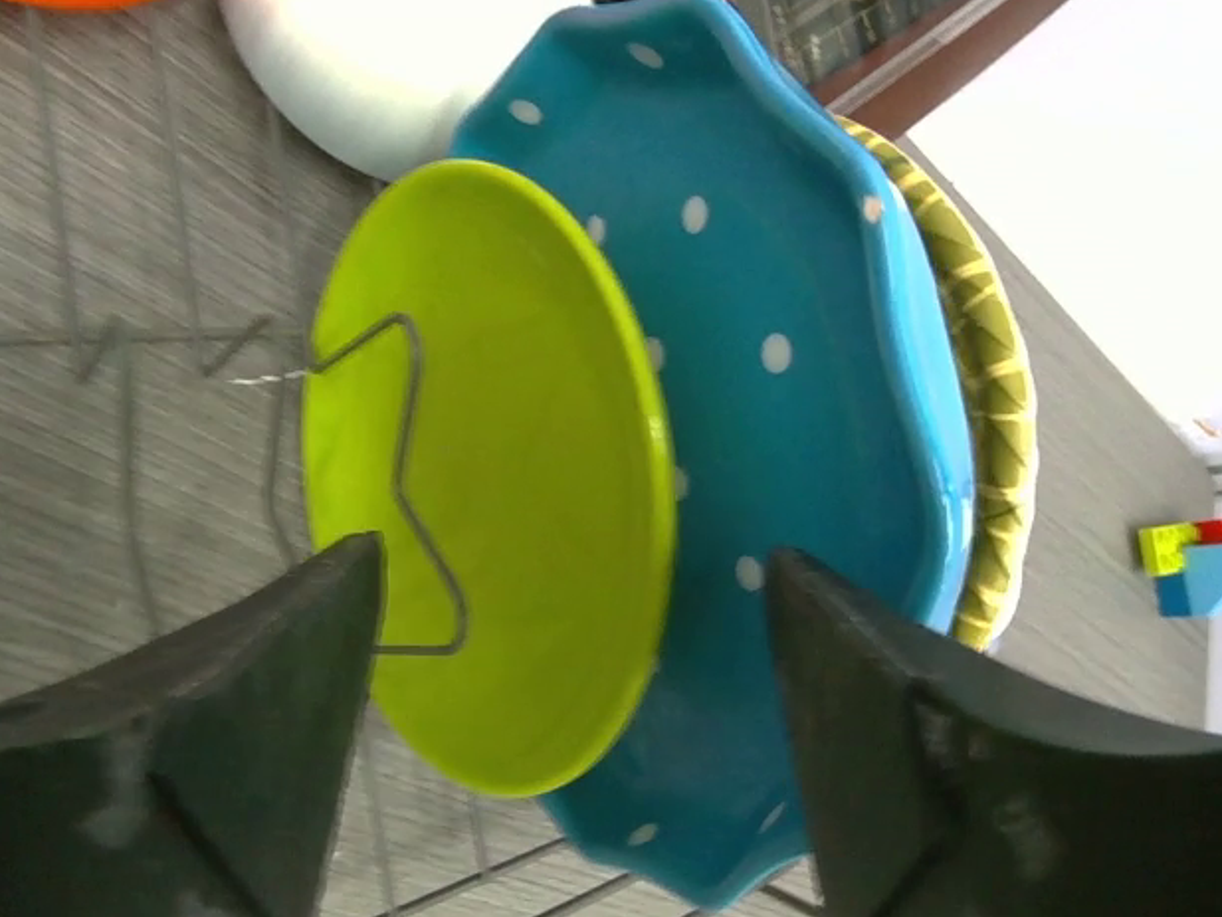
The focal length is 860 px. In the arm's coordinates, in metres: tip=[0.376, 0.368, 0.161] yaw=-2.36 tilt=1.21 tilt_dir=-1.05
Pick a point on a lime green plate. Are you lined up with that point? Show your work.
Lime green plate: pixel (541, 456)
Where the gripper would land if lowered vertically: (401, 594)
Gap right in the picture ≈ 0.011 m
Gap up in the picture ≈ 0.026 m
Picture right, in the arm's axes = (cos(yaw), sin(yaw)) = (cos(-2.36), sin(-2.36)) = (-0.710, -0.704)
Picture up, in the arm's axes = (-sin(yaw), cos(yaw)) = (0.704, -0.710)
Move = gap right × picture right + gap up × picture up = 0.011 × (-0.710, -0.704) + 0.026 × (0.704, -0.710) = (0.010, -0.026) m
New position = tip + move = (0.376, 0.368) + (0.010, -0.026) = (0.386, 0.342) m
Length of the move = √(0.010² + (-0.026)²) = 0.028 m
Lined up (within 0.02 m)? 0.028 ≥ 0.02, so no
